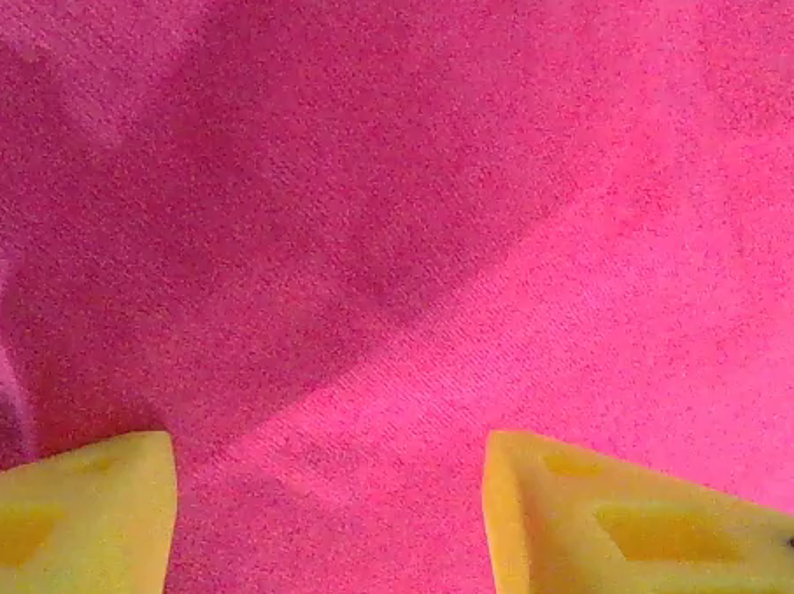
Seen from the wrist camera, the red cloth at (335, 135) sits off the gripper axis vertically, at 4 cm up.
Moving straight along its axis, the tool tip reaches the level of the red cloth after 2 cm.
